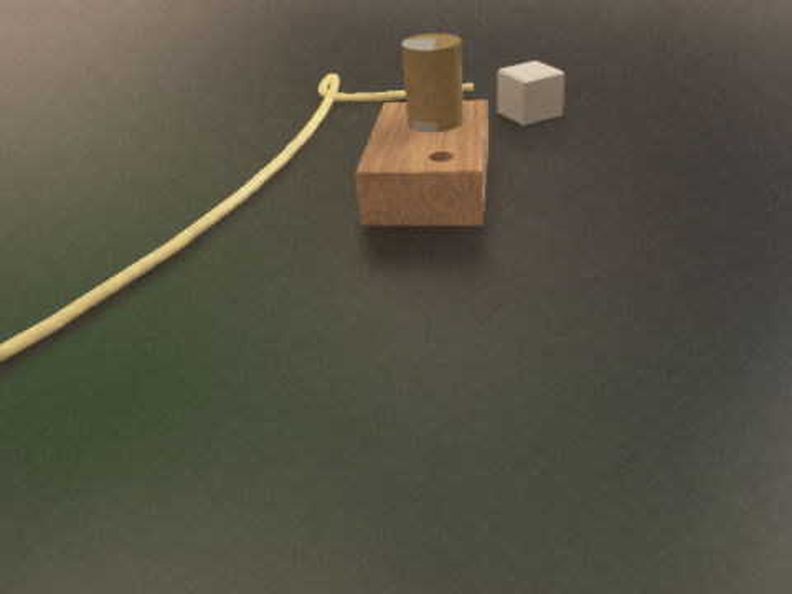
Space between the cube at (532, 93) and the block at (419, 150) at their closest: 2.5 cm
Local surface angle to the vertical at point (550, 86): 1 deg
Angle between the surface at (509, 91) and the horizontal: 90 deg
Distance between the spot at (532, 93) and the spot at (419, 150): 8.5 cm
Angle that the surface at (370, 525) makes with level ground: 0 deg
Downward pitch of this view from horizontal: 34 deg
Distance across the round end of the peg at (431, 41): 2.1 cm
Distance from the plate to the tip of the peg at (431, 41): 3.0 cm
